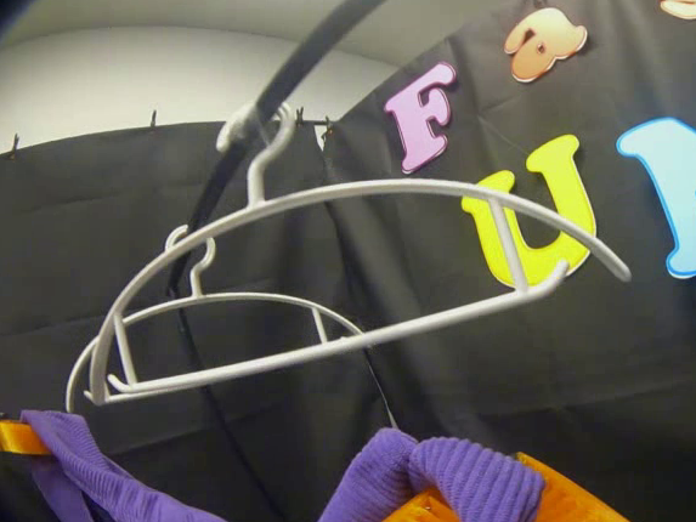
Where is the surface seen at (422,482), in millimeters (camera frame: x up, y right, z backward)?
(-88, 19, -117)

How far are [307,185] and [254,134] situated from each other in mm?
1143

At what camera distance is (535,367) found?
59.8 cm

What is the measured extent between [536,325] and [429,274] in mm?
350

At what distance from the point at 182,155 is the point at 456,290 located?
98.5 cm

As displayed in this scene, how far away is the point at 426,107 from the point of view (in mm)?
1019

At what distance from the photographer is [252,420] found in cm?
85.5

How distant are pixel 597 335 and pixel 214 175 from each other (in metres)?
0.576

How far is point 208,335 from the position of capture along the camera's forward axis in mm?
935

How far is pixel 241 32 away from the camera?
80.68 inches

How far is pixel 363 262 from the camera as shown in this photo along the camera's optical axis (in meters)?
1.137

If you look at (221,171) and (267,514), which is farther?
(267,514)

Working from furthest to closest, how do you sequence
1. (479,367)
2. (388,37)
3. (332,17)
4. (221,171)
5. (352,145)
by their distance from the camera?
(388,37)
(352,145)
(479,367)
(221,171)
(332,17)

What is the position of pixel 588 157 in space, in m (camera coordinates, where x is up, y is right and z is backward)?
(0.223, 0.413, -0.580)

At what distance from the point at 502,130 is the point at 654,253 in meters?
0.477

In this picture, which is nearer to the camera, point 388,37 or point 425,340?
point 425,340

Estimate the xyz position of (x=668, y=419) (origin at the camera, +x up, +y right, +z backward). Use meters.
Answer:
(-0.273, 0.442, -0.380)

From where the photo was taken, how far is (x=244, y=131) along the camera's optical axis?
0.832ft

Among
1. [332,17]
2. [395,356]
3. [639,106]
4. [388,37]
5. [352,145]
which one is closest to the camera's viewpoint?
[332,17]

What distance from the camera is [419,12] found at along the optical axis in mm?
2057

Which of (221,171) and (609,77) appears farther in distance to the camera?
(609,77)

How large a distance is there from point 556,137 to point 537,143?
1.81 inches

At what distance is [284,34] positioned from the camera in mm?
2144
